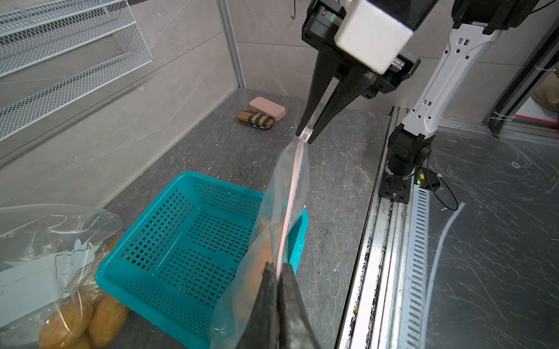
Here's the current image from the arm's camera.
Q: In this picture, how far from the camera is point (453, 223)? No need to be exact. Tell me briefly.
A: Looks like 452 mm.
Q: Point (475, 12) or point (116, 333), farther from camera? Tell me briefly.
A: Probably point (116, 333).
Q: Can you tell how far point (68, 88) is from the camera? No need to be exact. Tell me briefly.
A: Approximately 446 mm.
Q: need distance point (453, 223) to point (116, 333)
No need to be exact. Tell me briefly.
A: Looks like 727 mm.
